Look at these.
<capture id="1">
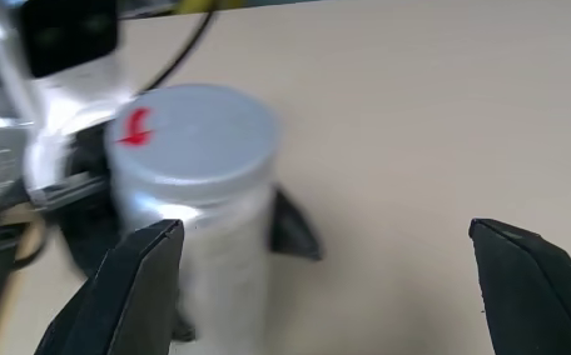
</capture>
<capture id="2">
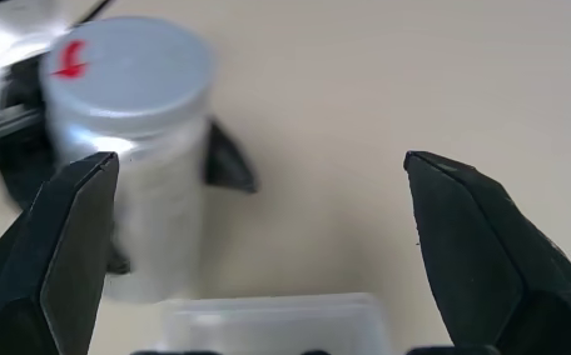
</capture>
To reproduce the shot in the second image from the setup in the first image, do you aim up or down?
down
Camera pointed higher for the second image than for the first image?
no
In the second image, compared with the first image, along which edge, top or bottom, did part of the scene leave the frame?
top
